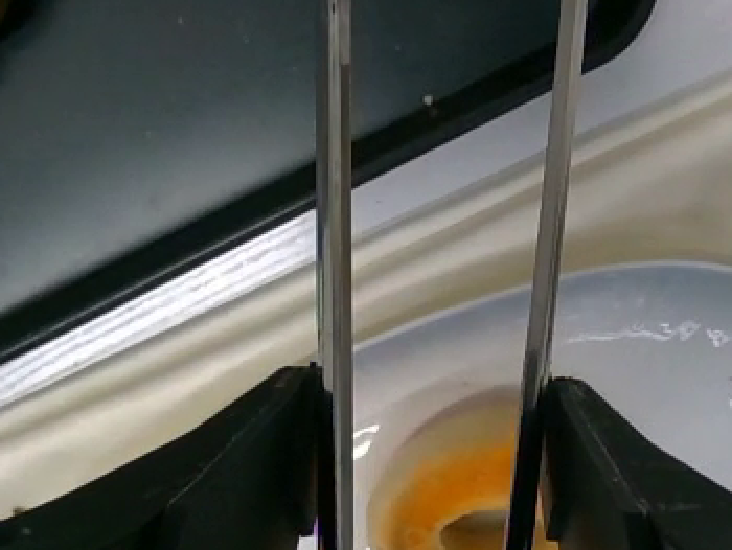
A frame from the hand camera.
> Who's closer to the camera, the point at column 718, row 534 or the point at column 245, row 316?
the point at column 718, row 534
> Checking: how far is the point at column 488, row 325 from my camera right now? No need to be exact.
30 cm
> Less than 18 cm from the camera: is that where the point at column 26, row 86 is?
no
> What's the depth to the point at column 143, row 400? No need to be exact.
32 cm
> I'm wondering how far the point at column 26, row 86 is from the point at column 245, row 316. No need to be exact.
11 cm
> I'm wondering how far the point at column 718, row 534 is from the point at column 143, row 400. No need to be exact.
27 cm
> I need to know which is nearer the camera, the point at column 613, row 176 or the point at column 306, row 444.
the point at column 306, row 444
